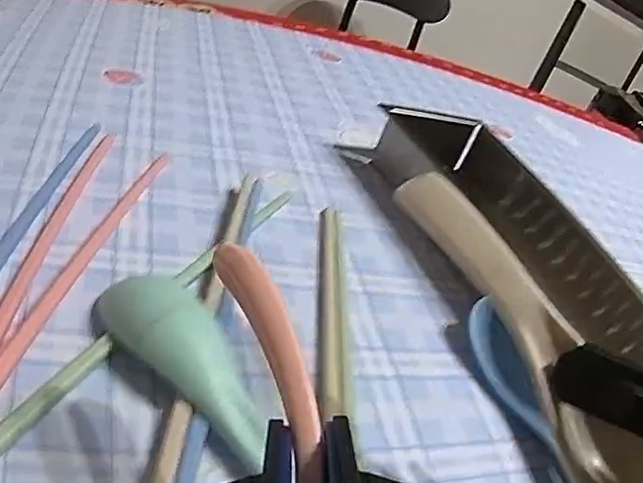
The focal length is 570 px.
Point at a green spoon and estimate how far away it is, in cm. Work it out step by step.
Pixel: (156, 320)
Endpoints: (174, 390), (226, 335)
Apparent size = √((226 - 174)² + (390 - 335)²) = 76 px
True size ≈ 2.6 cm
Distance from the camera = focal length × true size / apparent size = 570 × 2.6 / 76 = 19.5 cm
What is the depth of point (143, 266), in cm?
23.8
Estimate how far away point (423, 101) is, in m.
0.50
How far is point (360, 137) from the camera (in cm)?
39.7
